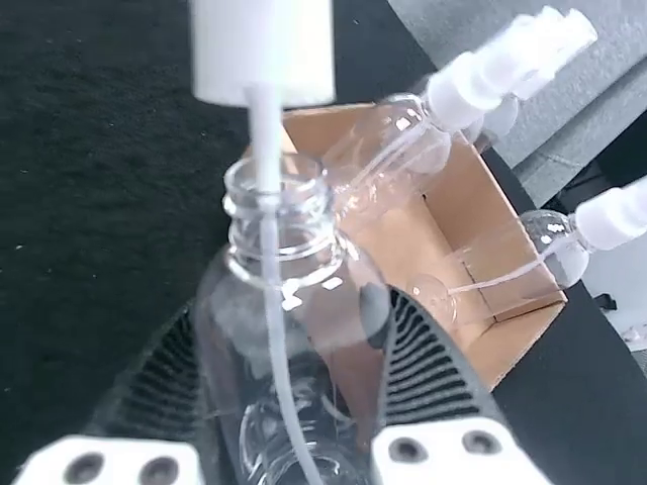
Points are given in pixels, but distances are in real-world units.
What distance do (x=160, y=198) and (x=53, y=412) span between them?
4.04 inches

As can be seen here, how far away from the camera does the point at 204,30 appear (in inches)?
3.45

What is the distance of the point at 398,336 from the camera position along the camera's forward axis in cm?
11.2

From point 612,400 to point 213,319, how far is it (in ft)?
1.215

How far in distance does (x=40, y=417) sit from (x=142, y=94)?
16.4 cm

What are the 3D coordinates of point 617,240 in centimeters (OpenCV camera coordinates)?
(13.4, 0.1, 20.7)

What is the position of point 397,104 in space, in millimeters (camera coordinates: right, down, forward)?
(34, -58, 198)

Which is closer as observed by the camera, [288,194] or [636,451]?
[288,194]

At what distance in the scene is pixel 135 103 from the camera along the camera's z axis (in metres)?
0.241

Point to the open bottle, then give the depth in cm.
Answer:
(294, 302), 10.3 cm

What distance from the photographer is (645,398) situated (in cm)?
38.7

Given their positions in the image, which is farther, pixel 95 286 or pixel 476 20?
pixel 476 20

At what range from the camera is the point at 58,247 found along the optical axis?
0.189 m

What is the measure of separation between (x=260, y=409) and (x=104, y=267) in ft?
0.384

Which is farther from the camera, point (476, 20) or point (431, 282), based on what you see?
point (476, 20)

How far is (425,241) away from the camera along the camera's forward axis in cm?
31.3

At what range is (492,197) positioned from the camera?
29.7 cm

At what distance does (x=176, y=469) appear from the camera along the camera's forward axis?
7.7 cm
